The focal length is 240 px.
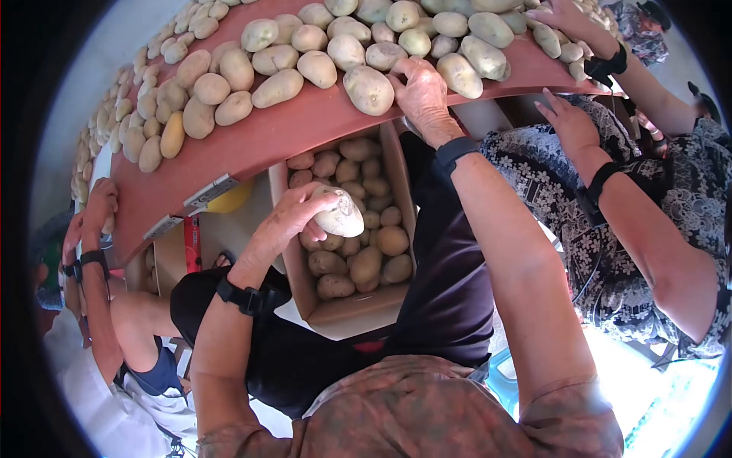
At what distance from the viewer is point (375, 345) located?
408 mm

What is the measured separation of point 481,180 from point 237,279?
0.30 metres

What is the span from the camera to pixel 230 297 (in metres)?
0.23

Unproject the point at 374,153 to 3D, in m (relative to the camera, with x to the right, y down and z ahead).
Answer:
(-0.032, -0.215, 0.585)

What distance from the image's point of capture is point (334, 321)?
1.501 ft

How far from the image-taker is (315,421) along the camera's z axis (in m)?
0.21

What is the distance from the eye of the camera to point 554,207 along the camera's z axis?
14.49 inches

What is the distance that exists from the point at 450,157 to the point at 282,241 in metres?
0.23

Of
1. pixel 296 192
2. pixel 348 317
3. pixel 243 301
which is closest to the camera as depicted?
pixel 243 301

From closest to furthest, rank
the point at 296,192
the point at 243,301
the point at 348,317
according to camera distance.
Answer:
the point at 243,301 < the point at 296,192 < the point at 348,317

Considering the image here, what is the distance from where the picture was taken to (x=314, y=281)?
54.6 centimetres

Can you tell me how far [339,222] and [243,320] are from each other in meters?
0.19

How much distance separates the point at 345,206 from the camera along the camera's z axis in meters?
0.32

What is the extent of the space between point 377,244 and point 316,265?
0.14m

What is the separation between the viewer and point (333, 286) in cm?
52.0

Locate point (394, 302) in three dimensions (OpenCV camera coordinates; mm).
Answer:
(17, 140, 491)

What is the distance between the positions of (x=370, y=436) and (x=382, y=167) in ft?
1.85

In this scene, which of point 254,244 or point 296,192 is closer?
point 254,244

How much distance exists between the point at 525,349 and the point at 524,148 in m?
0.36

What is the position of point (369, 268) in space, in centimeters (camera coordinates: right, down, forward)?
(-3.6, 6.9, 50.6)

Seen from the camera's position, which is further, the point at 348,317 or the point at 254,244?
the point at 348,317

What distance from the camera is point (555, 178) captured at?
0.33 metres
